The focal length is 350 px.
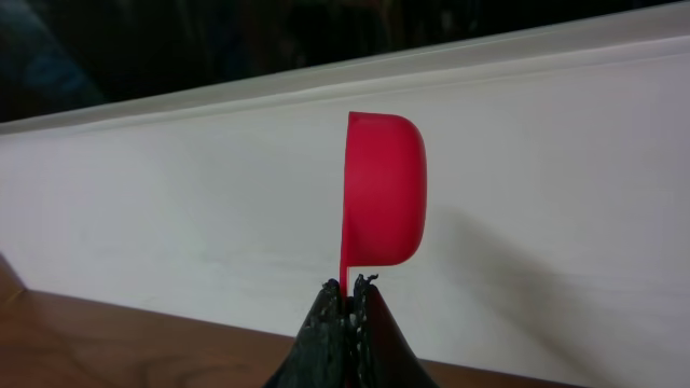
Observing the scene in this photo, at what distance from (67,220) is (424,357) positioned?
0.647 meters

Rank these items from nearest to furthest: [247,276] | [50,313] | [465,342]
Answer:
[465,342] → [247,276] → [50,313]

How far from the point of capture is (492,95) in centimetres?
29.0

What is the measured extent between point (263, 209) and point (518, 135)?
0.295 metres

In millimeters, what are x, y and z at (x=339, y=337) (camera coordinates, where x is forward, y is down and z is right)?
(72, 30, 0)

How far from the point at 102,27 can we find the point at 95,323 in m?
0.561

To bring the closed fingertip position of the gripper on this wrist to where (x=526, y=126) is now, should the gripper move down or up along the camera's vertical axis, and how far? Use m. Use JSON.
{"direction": "up", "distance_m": 0.090}

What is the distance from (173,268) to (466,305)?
1.493ft

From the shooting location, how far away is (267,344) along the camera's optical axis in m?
0.547

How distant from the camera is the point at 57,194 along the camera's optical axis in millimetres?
596

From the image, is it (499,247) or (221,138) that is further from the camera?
(221,138)

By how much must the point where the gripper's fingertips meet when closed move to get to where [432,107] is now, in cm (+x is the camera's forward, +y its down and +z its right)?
(21.5, -11.0, 8.1)

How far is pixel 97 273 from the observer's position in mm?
674

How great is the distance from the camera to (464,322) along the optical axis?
0.413 m

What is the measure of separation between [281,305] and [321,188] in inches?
8.72

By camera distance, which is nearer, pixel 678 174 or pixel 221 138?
pixel 678 174

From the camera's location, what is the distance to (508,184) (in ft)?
1.048

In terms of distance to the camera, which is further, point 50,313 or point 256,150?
point 50,313

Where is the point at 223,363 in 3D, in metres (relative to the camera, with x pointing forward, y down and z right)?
(0.534, 0.264, -0.181)

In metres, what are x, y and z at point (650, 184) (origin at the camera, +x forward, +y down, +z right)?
(0.279, -0.006, 0.250)

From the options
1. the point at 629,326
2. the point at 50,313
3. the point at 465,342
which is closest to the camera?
the point at 629,326

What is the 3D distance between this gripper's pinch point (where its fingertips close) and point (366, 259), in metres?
0.018

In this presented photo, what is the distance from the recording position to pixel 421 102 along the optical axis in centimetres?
31.3

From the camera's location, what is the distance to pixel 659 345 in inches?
13.49

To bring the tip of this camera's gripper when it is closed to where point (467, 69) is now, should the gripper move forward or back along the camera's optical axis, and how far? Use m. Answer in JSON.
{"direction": "forward", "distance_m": 0.193}

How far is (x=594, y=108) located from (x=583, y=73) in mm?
29

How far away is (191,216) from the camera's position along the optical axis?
0.496 metres
